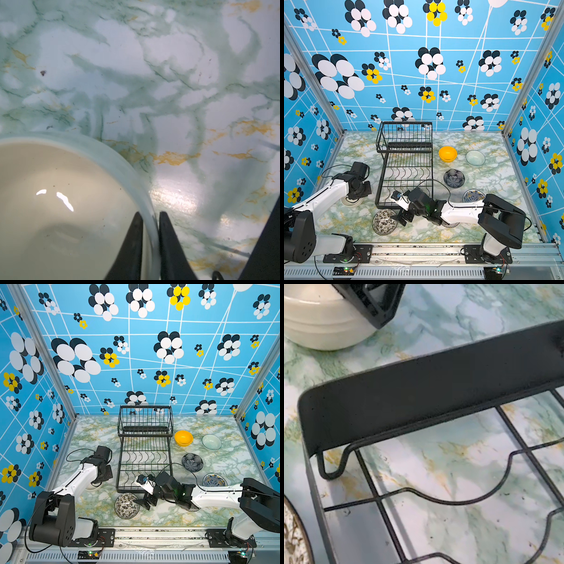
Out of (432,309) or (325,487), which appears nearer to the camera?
(325,487)

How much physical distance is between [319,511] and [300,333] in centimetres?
12.5

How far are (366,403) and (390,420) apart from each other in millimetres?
24

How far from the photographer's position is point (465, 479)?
0.231 m

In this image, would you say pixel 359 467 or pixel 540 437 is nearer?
pixel 359 467

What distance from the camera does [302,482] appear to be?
21.3 centimetres

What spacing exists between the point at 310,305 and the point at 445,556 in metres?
0.167

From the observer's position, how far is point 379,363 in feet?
0.936

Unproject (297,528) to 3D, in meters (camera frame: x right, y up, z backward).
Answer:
(-0.052, -0.041, -0.143)

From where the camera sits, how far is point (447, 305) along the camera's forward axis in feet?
1.117

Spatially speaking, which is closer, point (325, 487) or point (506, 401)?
point (325, 487)

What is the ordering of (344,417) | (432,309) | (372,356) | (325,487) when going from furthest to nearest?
(432,309)
(372,356)
(325,487)
(344,417)

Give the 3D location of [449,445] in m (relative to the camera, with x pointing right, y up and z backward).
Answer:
(0.014, -0.013, -0.245)

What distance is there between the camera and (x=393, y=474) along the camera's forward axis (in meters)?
0.224

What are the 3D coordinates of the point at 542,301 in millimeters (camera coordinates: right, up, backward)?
(93, 94, -361)

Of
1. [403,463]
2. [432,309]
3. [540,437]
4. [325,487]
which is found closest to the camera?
[325,487]

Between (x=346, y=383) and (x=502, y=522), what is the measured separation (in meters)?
0.115

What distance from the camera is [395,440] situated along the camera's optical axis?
0.241 m

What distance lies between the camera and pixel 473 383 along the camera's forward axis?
21.9 centimetres

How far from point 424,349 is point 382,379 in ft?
0.410

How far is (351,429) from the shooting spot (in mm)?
197

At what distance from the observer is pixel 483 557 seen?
0.674ft

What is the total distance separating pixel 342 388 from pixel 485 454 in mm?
108
